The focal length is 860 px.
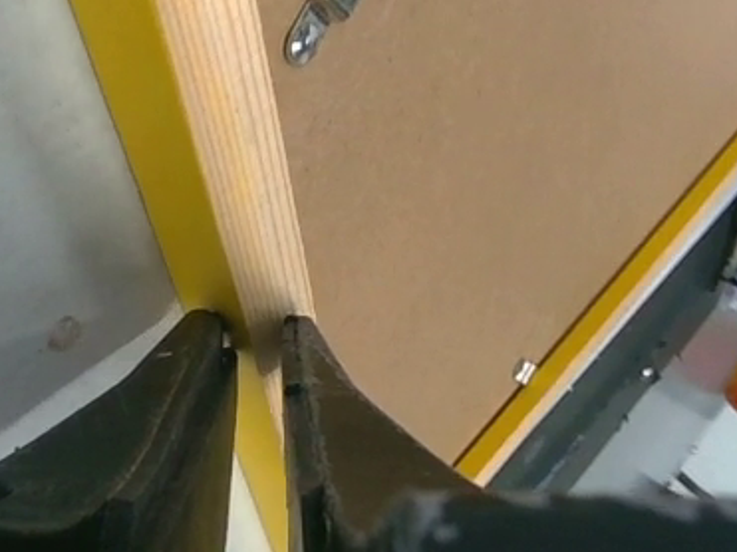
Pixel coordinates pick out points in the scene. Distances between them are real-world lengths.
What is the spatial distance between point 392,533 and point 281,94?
0.378 feet

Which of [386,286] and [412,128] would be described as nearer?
[412,128]

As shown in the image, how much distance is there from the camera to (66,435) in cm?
8.8

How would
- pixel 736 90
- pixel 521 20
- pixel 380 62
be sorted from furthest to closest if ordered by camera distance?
pixel 736 90
pixel 521 20
pixel 380 62

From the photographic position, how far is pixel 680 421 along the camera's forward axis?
2.623 feet

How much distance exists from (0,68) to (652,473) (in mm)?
805

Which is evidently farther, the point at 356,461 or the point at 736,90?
the point at 736,90

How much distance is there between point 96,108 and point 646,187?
0.820 ft

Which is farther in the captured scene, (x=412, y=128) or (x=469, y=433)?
(x=469, y=433)

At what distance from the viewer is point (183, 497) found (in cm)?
9.4

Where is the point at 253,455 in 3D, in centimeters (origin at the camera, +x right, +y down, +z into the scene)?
(-2.4, 3.7, 18.0)

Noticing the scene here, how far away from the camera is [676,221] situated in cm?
37.2

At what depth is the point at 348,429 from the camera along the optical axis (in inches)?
3.62

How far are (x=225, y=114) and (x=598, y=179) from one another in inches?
7.40

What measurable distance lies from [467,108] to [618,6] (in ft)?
0.223

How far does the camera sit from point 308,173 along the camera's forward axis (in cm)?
15.7

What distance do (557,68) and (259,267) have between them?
0.374 feet

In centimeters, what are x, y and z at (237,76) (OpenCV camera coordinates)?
(-1.9, -2.8, 11.9)

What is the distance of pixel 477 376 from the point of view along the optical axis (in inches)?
10.90

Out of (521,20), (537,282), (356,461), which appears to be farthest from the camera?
(537,282)

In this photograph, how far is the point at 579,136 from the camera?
0.252 metres

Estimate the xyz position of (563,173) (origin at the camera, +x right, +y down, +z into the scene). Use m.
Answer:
(0.056, -0.030, 0.256)

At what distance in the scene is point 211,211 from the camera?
128mm
